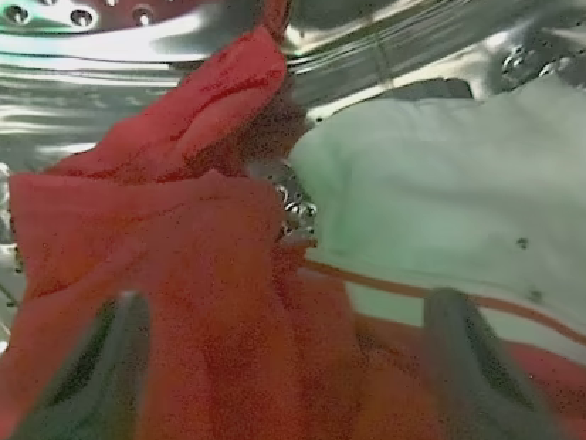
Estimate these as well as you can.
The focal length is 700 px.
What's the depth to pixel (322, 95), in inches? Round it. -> 13 inches.
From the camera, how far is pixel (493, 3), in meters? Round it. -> 0.34 meters.
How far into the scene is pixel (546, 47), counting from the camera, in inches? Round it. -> 12 inches.
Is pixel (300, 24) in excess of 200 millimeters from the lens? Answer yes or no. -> Yes.
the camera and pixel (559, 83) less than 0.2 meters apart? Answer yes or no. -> No.
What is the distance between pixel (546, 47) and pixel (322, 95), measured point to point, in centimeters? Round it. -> 10 centimeters.
